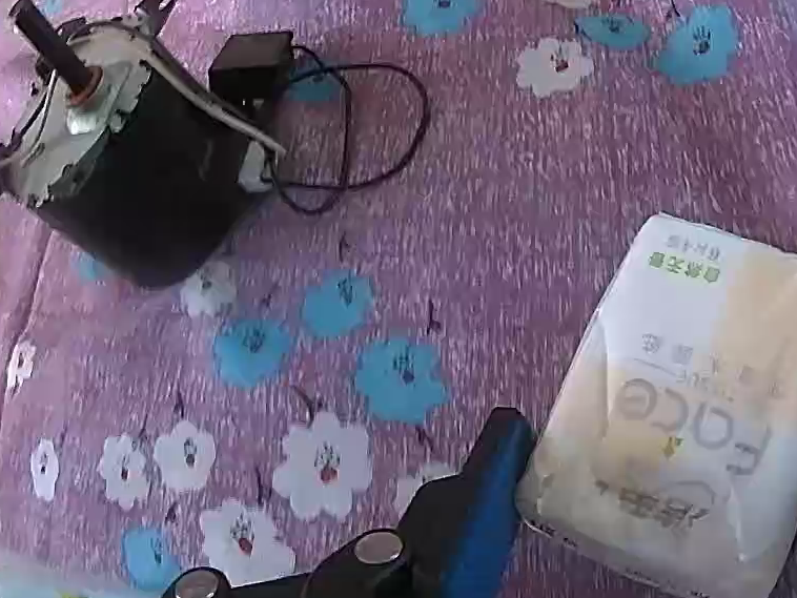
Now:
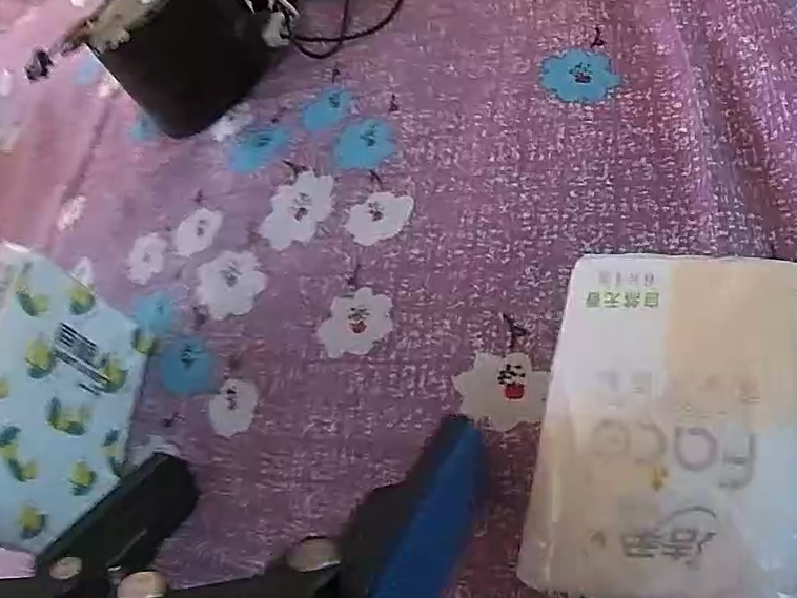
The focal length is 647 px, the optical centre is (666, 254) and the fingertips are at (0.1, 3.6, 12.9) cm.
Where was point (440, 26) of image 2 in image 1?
[484, 191]
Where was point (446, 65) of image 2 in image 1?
[501, 264]
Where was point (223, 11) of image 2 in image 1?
[179, 145]
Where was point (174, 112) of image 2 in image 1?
[128, 263]
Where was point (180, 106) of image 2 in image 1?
[135, 259]
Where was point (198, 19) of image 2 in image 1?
[146, 166]
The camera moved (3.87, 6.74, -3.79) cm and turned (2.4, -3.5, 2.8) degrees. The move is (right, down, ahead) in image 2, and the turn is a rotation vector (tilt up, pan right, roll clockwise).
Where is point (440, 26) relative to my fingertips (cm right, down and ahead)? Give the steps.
Same point in image 1: (484, 191)
Lens distortion: too large to triangulate
Estimated depth ≈ 19.2 cm
Right of the camera ≈ -7.3 cm
Down from the camera ≈ -7.4 cm
From the fingertips = (right, down, depth) − fingertips = (-7.3, -7.4, 19.2) − (0.1, 3.6, 12.9) = (-7.4, -11.0, 6.3) cm
Is that point where the fingertips would close? no
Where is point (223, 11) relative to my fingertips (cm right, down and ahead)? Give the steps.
Same point in image 1: (179, 145)
Lens distortion: too large to triangulate
Estimated depth ≈ 16.9 cm
Right of the camera ≈ -14.9 cm
Down from the camera ≈ -8.2 cm
From the fingertips = (right, down, depth) − fingertips = (-14.9, -8.2, 16.9) − (0.1, 3.6, 12.9) = (-15.0, -11.8, 4.0) cm
Is that point where the fingertips would close? no
